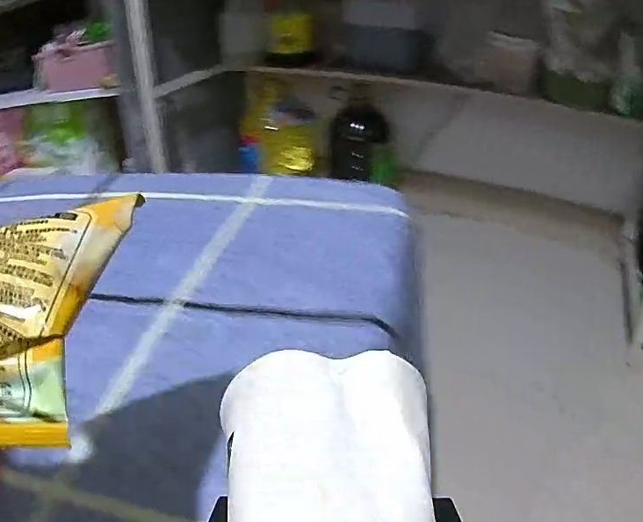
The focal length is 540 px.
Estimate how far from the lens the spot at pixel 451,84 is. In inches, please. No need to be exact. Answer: 41 in.
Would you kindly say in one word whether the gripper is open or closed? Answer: Closed
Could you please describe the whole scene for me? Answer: A white-covered gripper reaches over a blue surface marked with pale stripes and a dark line, with a yellow and orange printed packet at the left. Behind it, shelves hold assorted bottles, containers and colourful items. A pale, greyish floor is visible on the right.
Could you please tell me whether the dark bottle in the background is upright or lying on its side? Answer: The dark bottle is standing upright.
